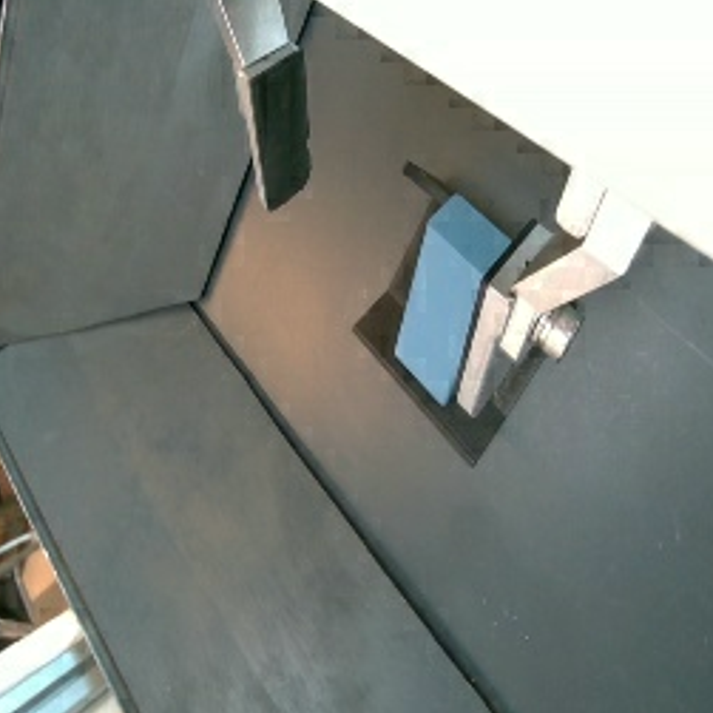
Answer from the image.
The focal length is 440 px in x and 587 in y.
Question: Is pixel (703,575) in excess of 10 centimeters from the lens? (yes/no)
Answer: Yes.

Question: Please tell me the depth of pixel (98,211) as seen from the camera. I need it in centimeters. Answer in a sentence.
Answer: It's about 42.3 centimeters away.

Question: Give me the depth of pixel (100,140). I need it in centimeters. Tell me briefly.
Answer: 39.8 centimeters, roughly.

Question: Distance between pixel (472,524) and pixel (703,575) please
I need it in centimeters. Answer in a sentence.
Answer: They're about 14.7 centimeters apart.

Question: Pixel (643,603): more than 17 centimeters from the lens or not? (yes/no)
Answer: Yes.

